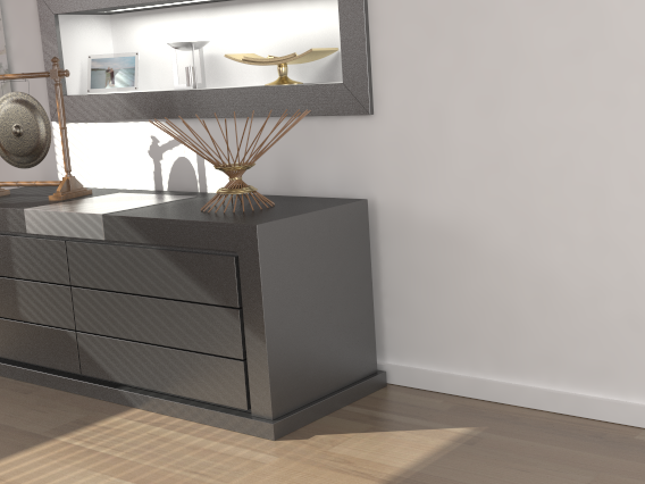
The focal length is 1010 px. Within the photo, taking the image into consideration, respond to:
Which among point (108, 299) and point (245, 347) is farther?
point (108, 299)

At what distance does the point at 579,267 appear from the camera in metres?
2.75

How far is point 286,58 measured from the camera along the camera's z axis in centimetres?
337

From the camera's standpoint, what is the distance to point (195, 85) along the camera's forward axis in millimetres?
3735

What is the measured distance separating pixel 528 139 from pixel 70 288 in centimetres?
155

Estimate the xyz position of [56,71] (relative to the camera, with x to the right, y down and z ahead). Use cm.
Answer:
(-93, -60, 358)

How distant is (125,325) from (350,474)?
3.23 feet

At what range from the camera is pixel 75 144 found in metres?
4.07

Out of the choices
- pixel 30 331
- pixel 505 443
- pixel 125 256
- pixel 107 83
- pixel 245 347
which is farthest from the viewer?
pixel 107 83

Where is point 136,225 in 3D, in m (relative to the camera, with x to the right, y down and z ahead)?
(-0.55, -0.05, 3.04)

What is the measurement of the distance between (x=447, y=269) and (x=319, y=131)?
628 millimetres

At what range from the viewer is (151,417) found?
308 centimetres

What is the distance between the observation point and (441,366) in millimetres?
3112

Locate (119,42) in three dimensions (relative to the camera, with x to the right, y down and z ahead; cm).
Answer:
(-82, -81, 417)

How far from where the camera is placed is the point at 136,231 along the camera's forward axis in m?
3.05

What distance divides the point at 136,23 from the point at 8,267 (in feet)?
3.83

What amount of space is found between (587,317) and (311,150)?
107 centimetres

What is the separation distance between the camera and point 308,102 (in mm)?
3244

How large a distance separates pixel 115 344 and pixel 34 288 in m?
0.42

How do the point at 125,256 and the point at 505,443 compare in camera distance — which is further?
the point at 125,256

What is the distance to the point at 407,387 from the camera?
3.18m

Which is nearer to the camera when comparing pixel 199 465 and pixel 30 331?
pixel 199 465

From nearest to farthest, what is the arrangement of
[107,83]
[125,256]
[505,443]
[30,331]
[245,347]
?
[505,443] < [245,347] < [125,256] < [30,331] < [107,83]
